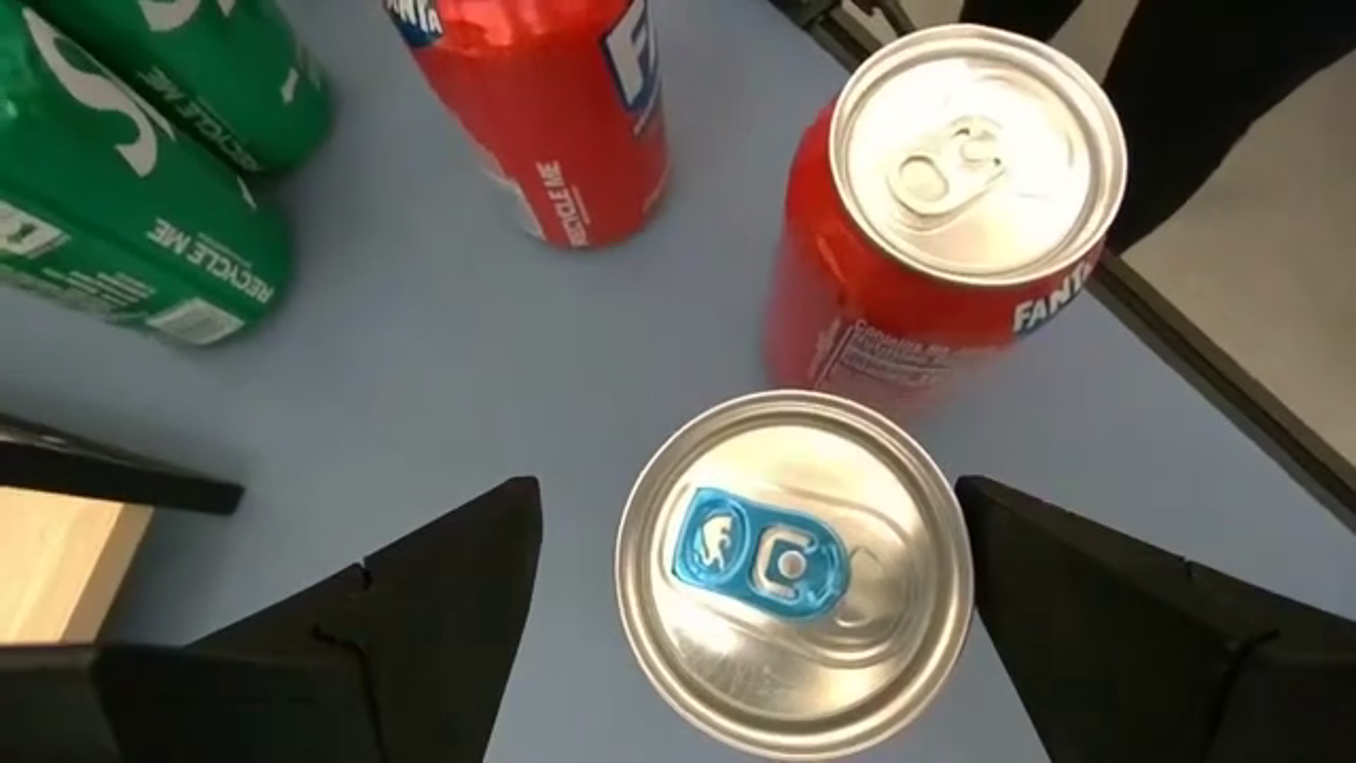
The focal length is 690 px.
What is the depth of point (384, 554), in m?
0.078
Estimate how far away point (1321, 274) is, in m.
1.121
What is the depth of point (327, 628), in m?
0.061
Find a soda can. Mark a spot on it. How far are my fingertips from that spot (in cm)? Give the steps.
Where the fingertips would meet: at (747, 506), depth ≈ 11.0 cm
Soda can: at (958, 181), depth ≈ 13.1 cm
Forward = object depth − fingertip depth = 13.1 − 11.0 = 2.1 cm
Right of the fingertips ≈ 4.3 cm
Down from the fingertips ≈ -5.8 cm
Straight-line distance = √(forward² + right² + down²) = √(2.1² + 4.3² + (-5.8)²) = 7.5 cm
